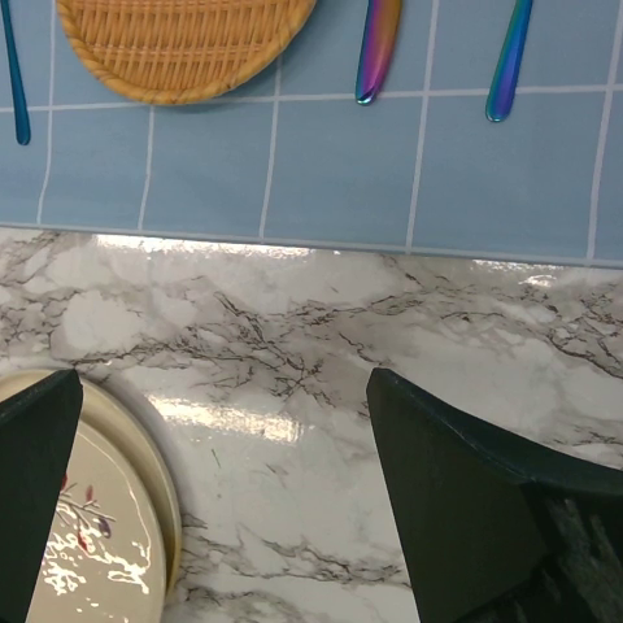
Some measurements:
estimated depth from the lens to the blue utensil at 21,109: 36.0 cm
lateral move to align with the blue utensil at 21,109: 14.9 cm to the left
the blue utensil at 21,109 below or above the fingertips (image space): above
